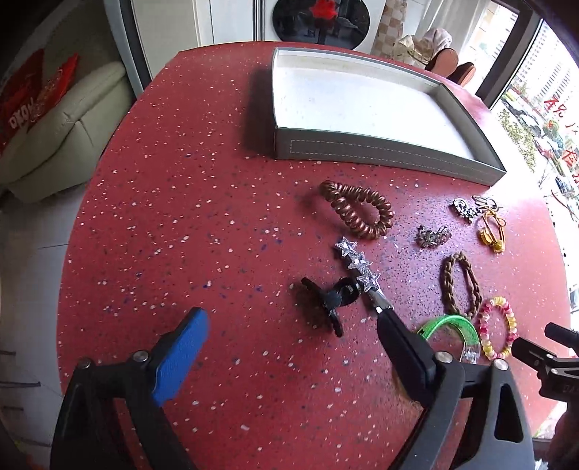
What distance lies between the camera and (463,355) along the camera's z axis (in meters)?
0.12

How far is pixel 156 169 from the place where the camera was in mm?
181

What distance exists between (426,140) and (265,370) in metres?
0.28

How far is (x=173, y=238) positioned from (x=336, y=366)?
0.15 meters

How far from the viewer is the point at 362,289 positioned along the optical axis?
0.457ft

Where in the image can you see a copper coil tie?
(357, 209)

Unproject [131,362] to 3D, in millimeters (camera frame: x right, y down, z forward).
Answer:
(-60, 47, 59)

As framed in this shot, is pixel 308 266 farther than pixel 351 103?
No

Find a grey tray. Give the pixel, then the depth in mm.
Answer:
(384, 153), 177 mm

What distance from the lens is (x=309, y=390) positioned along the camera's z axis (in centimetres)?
11.7

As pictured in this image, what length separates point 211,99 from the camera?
22.8cm

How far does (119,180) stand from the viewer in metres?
0.18

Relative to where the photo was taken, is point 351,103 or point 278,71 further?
point 278,71

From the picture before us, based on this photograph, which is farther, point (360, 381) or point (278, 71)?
point (278, 71)

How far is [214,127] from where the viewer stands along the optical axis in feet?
0.67

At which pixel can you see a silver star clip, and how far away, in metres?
[358,266], 0.144 metres

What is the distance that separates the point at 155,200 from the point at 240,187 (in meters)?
0.08

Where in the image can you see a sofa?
[58,125]

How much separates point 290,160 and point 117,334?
202 mm

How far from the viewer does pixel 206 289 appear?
14.0 cm

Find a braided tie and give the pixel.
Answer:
[459, 282]

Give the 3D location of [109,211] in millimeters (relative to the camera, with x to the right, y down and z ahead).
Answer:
(-170, -25, 161)
